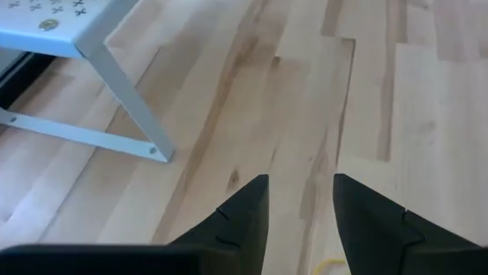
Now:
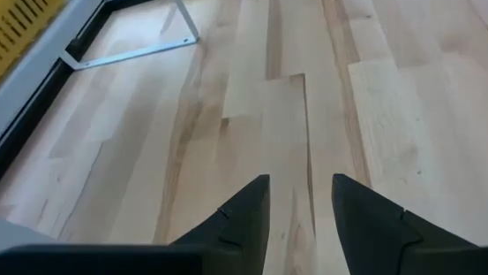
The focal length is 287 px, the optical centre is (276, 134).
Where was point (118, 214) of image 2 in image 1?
[171, 108]
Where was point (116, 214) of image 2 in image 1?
[169, 107]
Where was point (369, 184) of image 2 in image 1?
[389, 140]
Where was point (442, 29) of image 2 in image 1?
[486, 37]
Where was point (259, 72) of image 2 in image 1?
[316, 26]
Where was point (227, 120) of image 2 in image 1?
[278, 59]
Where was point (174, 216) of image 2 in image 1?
[220, 121]
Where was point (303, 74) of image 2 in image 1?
[354, 40]
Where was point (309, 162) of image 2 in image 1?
[344, 111]
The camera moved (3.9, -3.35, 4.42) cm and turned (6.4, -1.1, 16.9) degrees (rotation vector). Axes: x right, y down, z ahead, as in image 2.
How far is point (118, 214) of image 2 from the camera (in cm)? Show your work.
In image 1: (171, 108)
Lens distortion: small
Without the rotation = (171, 108) rotated by (-6.4, 1.1, -16.9) degrees = (179, 170)
Disparity in x = 179 − 118 = 61 px
Pixels from centre = 179 − 276 = -97 px
Depth = (focal length × move right − pixels from centre × move ahead) / disparity = (287 × 3.9 − (-97) × 4.42) / 61 = (1119.3 − (-428.74)) / 61 = 1548.04 / 61 = 25.4 cm
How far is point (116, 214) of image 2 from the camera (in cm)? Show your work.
In image 1: (169, 107)
Lens distortion: small
Without the rotation = (169, 107) rotated by (-6.4, 1.1, -16.9) degrees = (176, 170)
Disparity in x = 176 − 116 = 60 px
Pixels from centre = 176 − 276 = -100 px
Depth = (focal length × move right − pixels from centre × move ahead) / disparity = (287 × 3.9 − (-100) × 4.42) / 60 = (1119.3 − (-442)) / 60 = 1561.3 / 60 = 26.0 cm
